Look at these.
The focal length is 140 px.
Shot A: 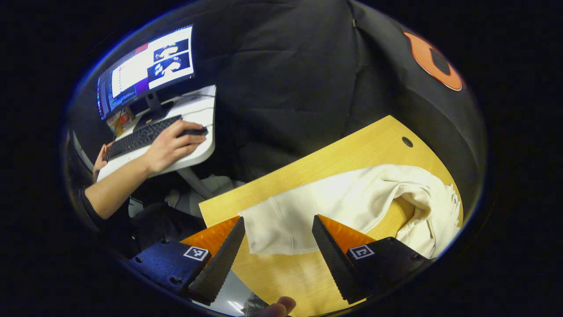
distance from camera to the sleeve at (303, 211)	20.6 cm
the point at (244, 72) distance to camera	52.6 cm
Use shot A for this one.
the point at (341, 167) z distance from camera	26.0 cm
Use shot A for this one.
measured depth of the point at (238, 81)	56.5 cm
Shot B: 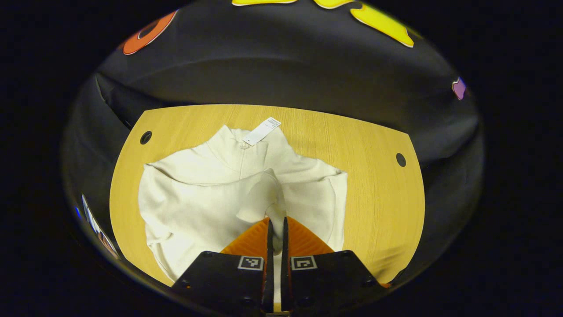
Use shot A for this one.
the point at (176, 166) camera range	26.8 cm
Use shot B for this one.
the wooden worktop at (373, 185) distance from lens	28.3 cm
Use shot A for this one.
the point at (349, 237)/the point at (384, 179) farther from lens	the point at (384, 179)
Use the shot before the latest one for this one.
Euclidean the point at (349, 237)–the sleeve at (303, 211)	11.6 cm
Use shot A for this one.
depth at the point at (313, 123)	73.9 cm
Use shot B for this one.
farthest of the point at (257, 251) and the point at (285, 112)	the point at (285, 112)
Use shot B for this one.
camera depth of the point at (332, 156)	31.3 cm
